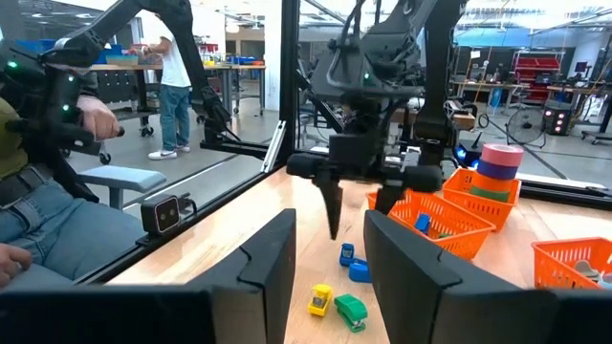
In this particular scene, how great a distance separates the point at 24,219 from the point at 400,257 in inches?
22.93

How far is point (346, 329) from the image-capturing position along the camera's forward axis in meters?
0.30

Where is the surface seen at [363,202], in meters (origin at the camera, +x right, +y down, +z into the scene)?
(0.112, 0.056, 0.602)

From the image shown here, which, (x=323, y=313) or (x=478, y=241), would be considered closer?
(x=323, y=313)

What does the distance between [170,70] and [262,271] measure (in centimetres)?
303.2

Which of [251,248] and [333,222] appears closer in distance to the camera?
[251,248]

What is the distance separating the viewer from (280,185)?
2.184 ft

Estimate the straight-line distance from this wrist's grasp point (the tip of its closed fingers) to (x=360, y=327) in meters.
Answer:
0.24

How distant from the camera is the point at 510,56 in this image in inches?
155.42

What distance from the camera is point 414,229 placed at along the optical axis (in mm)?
497

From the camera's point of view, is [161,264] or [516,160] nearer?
[161,264]

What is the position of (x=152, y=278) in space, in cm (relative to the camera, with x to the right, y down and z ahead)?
(-18.4, 12.6, 36.8)

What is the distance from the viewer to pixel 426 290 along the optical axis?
0.209 ft

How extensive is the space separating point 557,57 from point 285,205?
15.629ft

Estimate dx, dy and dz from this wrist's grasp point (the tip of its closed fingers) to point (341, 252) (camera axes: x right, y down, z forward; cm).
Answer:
(3.7, 8.8, 30.5)

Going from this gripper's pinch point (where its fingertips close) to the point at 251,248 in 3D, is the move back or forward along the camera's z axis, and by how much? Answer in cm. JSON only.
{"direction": "back", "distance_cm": 3.6}

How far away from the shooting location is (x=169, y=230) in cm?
45.7

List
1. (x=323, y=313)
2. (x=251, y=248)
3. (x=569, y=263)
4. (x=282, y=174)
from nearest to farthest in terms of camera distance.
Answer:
(x=251, y=248) < (x=323, y=313) < (x=569, y=263) < (x=282, y=174)

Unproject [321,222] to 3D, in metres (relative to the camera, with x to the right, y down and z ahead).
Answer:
(0.026, 0.082, 0.519)

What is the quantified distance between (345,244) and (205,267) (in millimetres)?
187

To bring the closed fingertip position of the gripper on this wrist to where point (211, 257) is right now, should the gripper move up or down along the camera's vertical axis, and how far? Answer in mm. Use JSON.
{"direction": "down", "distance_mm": 94}

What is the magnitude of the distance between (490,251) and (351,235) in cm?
20.2

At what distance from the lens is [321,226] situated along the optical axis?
50.4cm

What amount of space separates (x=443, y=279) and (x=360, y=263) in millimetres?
358

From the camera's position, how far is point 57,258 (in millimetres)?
447

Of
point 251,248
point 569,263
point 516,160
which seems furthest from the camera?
point 516,160

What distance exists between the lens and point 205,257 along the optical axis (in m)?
0.41
